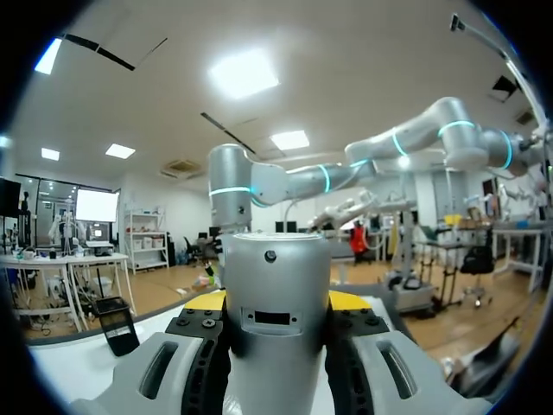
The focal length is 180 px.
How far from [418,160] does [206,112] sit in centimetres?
472.4

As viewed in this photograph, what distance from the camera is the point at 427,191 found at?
406.2 centimetres

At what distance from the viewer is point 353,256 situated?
1400mm

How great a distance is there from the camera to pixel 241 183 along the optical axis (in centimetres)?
39.8

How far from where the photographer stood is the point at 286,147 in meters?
3.481

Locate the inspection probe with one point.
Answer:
(276,295)

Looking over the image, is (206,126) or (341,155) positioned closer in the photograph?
(206,126)

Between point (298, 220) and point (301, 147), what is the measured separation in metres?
2.338

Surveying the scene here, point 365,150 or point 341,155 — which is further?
point 341,155

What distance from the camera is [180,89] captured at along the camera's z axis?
157.9 cm

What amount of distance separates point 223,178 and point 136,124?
294.5cm

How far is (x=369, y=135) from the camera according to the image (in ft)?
9.624

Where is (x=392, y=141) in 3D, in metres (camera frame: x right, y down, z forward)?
(0.347, -0.224, 0.459)

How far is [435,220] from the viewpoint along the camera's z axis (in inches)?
152.78

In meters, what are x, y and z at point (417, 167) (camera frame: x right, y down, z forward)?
(3.800, -1.290, 3.922)

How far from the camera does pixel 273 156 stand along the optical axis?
398.1cm

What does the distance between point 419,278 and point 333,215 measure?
4.377 feet

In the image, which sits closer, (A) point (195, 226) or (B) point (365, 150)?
(B) point (365, 150)
